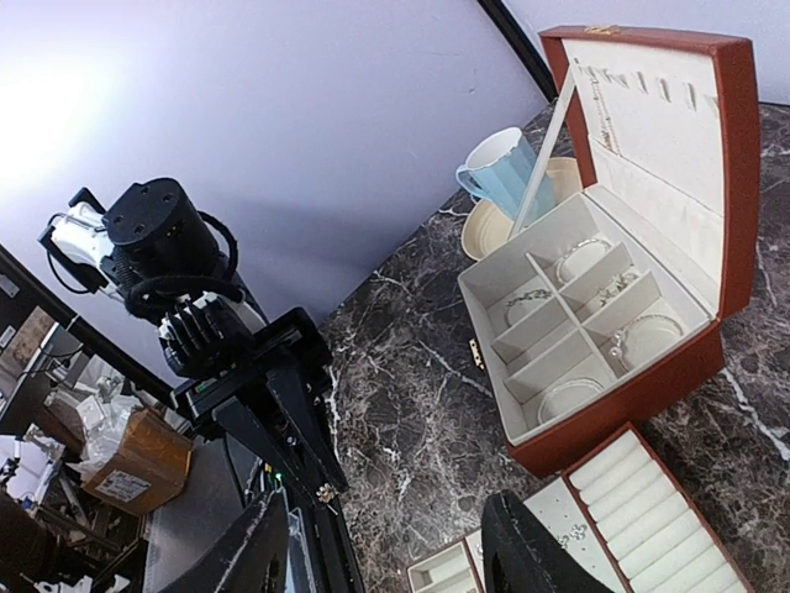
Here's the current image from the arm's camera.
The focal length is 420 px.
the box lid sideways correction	right: 18.7 cm
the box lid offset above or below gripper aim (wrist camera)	up: 9.6 cm
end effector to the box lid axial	19.4 cm
